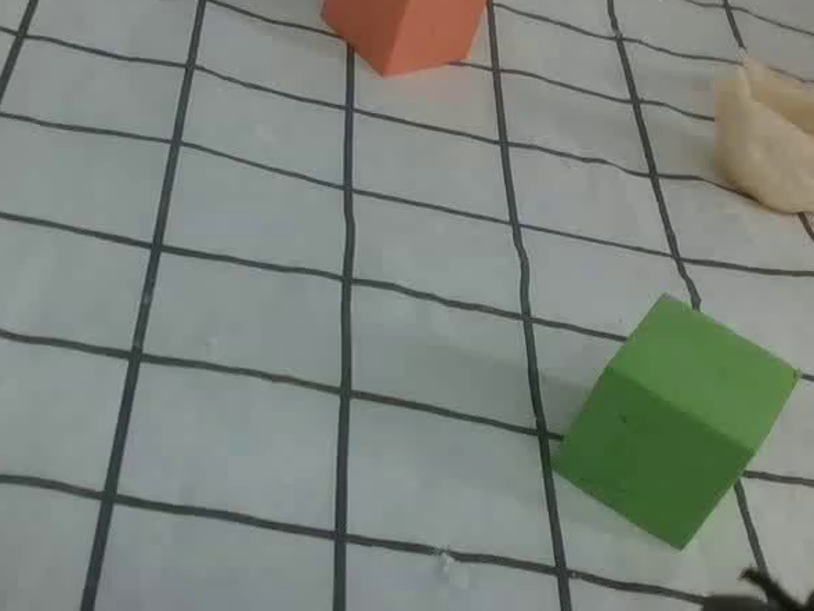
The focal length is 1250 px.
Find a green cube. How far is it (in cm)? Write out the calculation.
Location: (673, 418)
Opposite edges: (614, 511), (731, 330)
Span in the image = √((731 - 614)² + (511 - 330)²) = 216 px
True span ≈ 4.8 cm
Distance from the camera = focal length × true span / span in the image = 1250 × 4.8 / 216 = 27.8 cm
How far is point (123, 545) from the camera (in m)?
0.24
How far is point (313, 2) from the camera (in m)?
0.42
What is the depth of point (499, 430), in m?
0.30
